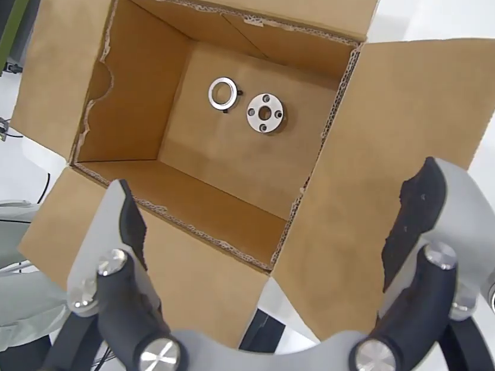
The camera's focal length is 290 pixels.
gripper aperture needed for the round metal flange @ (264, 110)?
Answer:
2.2 inches or so.
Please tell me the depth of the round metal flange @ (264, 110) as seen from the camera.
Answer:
Roughly 16.6 inches.
